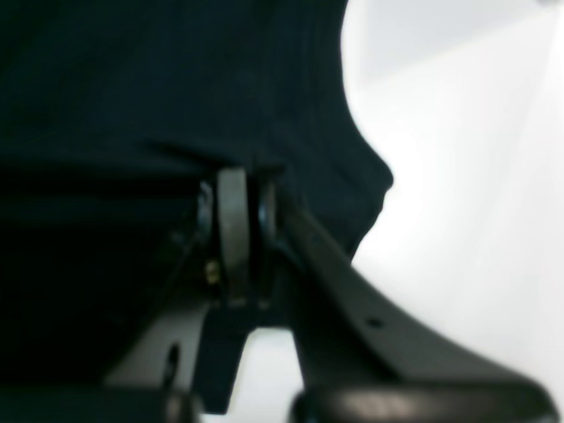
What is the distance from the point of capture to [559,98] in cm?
23.6

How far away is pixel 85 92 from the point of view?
0.151 metres

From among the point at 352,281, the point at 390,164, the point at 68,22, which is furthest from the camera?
the point at 390,164

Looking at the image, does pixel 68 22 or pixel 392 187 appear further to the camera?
pixel 392 187

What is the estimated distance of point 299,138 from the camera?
176 millimetres

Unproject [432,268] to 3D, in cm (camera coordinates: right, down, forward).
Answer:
(9.5, 3.6, 21.6)

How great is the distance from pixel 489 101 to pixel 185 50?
7.62 inches

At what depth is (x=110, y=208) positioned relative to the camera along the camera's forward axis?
149 millimetres

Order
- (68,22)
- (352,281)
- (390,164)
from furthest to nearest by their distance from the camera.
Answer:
(390,164) → (68,22) → (352,281)

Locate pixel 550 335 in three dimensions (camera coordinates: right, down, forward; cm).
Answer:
(18.1, 8.5, 23.8)

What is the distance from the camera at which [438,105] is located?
0.214 metres

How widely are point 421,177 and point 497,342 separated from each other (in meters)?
0.124

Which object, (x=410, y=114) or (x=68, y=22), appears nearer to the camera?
(x=68, y=22)

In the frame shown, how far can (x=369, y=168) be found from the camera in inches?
7.58

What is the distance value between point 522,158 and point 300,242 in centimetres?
21.9

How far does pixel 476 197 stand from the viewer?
0.730 feet

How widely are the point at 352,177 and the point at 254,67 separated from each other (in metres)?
0.080

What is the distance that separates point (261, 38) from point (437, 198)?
0.475 ft

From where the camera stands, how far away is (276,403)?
0.630 feet

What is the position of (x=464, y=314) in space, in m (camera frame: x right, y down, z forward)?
(0.118, 0.067, 0.223)

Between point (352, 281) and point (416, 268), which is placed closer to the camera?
point (352, 281)

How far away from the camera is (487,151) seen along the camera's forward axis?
0.734 ft

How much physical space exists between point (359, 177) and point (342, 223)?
29mm
